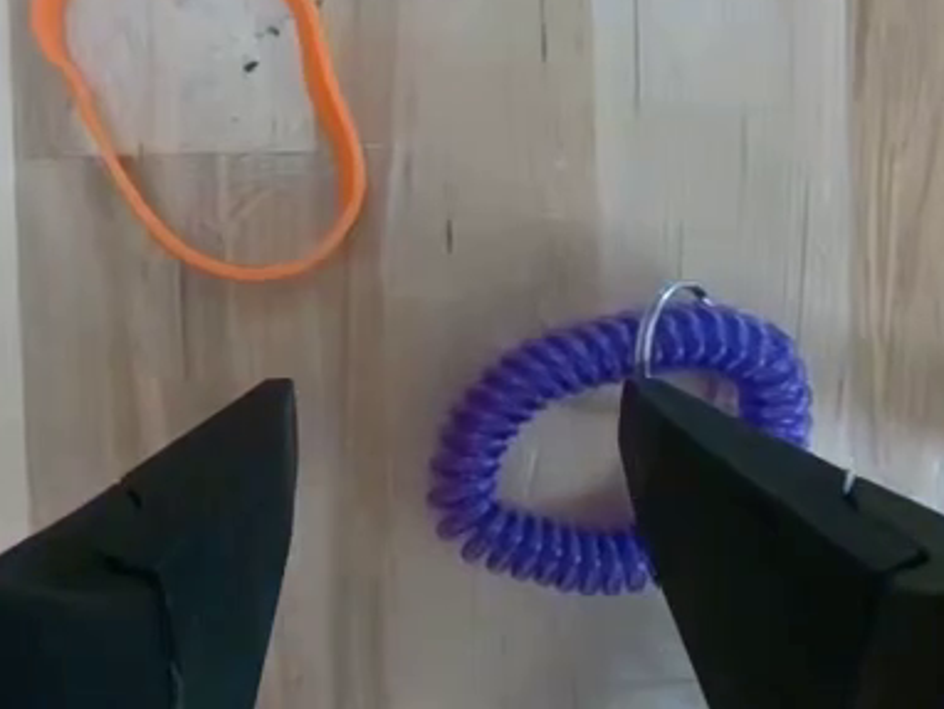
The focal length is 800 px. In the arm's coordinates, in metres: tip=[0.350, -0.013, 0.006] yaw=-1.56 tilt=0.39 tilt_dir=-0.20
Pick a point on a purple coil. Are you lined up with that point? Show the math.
Purple coil: at (715, 339)
Where the gripper would land: (460, 392)
Error right in the image ≈ 0.038 m
Error up in the image ≈ 0.008 m
Image right, in the arm's axes = (cos(yaw), sin(yaw)) = (cos(-1.56), sin(-1.56)) = (0.011, -1.000)
Image up, in the arm's axes = (-sin(yaw), cos(yaw)) = (1.000, 0.011)
Move = error right * image right + error up * image up = 0.038 * (0.011, -1.000) + 0.008 * (1.000, 0.011) = (0.008, -0.038) m
Goal = tip + move = (0.350, -0.013) + (0.008, -0.038) = (0.358, -0.051) m
Distance to move = sqrt(0.008^2 + (-0.038)^2) = 0.039 m
Lined up (within 0.02 m)? 0.039 >= 0.02, so no
